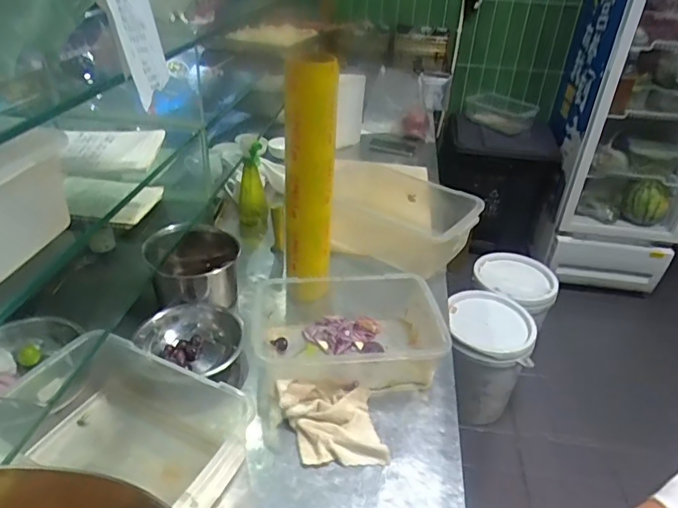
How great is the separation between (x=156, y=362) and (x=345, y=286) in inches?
13.94

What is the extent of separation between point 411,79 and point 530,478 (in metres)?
1.411

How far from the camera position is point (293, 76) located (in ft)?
2.386

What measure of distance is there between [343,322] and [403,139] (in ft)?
3.005

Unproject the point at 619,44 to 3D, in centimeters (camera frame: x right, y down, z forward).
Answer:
(110.9, -83.0, 198.0)

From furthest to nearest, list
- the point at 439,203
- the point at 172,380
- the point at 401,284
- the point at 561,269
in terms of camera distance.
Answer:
the point at 561,269 → the point at 439,203 → the point at 401,284 → the point at 172,380

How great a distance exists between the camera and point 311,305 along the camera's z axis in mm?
969

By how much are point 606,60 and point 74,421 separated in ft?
7.057

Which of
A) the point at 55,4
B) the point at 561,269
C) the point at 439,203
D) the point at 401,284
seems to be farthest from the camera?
the point at 561,269

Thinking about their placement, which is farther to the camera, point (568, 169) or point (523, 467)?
point (568, 169)

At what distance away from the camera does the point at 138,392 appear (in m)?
0.778

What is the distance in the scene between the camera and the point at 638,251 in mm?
2149

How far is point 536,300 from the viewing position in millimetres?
1717

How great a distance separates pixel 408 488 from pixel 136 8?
2.416 feet

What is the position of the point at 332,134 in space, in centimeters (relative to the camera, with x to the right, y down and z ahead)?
(-1.1, -19.6, 82.1)

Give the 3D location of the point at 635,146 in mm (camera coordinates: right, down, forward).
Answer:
(1248, -451, 2106)

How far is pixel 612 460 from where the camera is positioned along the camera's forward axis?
1.617m

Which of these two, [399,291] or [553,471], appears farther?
[553,471]

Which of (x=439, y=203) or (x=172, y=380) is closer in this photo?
(x=172, y=380)

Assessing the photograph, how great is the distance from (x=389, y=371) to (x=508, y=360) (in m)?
0.816

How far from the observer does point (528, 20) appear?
7.607ft

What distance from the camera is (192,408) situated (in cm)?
75.3

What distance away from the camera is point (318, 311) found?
0.973 meters
